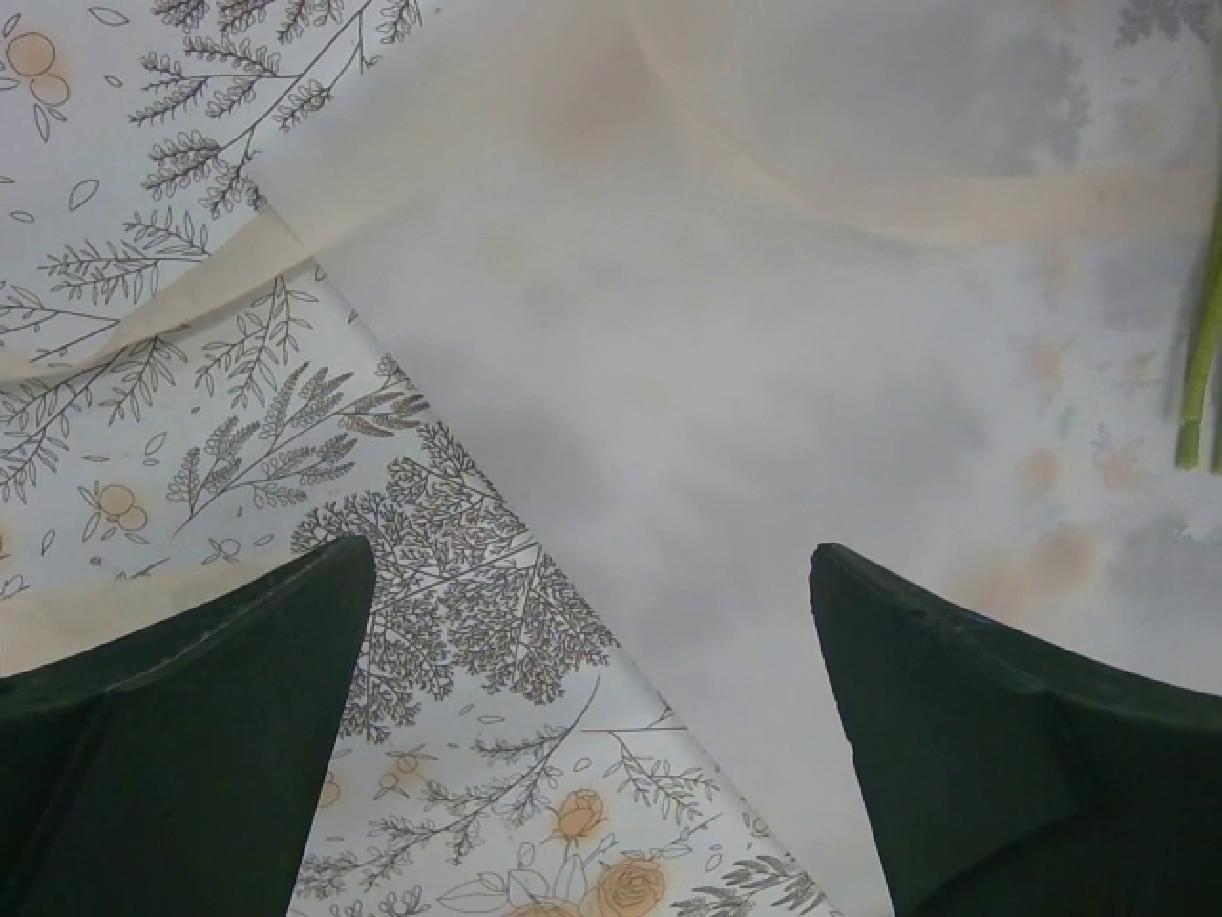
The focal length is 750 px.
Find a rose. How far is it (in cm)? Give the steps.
Position in the image: (631, 889)
Edges: (596, 887), (665, 887)
Size in the image = 665 − 596 = 69 px
Real size ≈ 2.7 cm
Depth = focal length × real size / size in the image = 750 × 2.7 / 69 = 29.3 cm
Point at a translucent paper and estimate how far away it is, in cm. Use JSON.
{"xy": [753, 285], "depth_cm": 26.0}
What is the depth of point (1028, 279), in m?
0.28
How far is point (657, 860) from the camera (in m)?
0.29
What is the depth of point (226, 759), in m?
0.09
